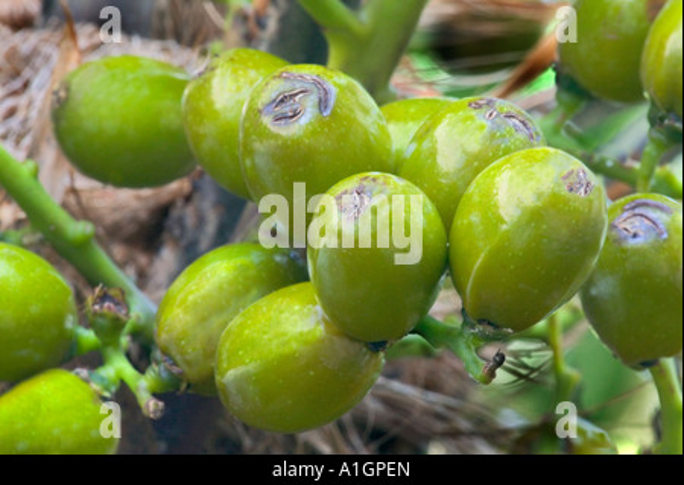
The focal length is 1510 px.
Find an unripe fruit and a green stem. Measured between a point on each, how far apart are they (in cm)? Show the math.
Unripe fruit: at (526, 236), depth ≈ 33.4 cm
Green stem: at (458, 347), depth ≈ 35.3 cm
Difference in the image plane ≈ 2.9 cm
Depth difference = 35.3 − 33.4 = 1.9 cm
Total distance = √(difference in the image plane² + depth difference²) = √(2.9² + 1.9²) = 3.5 cm
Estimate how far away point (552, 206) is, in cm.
33.2
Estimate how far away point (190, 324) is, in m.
0.38
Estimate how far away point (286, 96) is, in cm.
36.1
